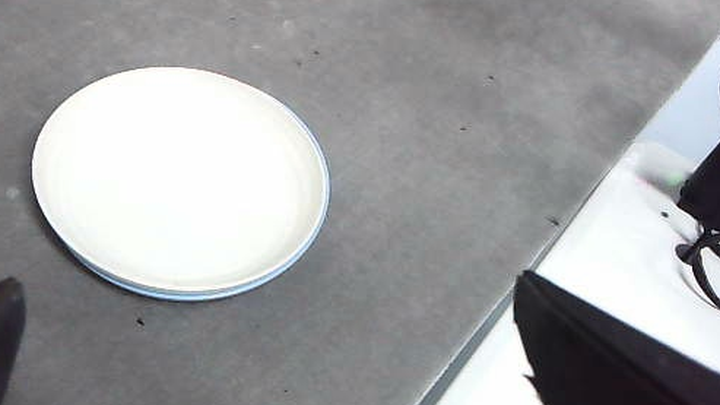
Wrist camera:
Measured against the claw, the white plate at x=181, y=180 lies left.
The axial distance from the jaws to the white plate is thirty-four centimetres.
